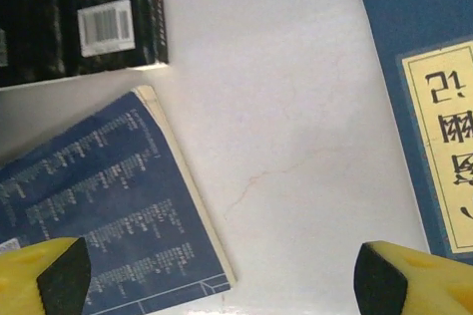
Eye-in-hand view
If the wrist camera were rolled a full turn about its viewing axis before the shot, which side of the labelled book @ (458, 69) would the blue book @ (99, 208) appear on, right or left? left
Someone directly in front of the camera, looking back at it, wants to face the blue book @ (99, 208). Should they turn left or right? right
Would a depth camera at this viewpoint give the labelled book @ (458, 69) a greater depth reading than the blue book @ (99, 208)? no
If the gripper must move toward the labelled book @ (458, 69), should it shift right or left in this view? right
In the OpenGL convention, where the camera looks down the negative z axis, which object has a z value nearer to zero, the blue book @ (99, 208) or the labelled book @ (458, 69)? the labelled book
